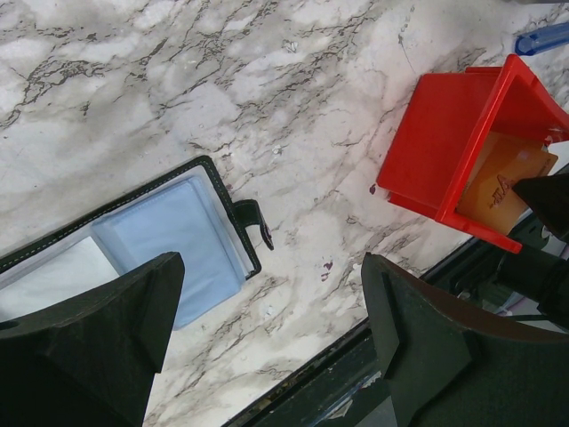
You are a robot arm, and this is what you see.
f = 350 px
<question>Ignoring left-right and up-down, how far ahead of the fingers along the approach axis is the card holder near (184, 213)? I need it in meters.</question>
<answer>0.065m</answer>
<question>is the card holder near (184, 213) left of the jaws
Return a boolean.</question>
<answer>true</answer>
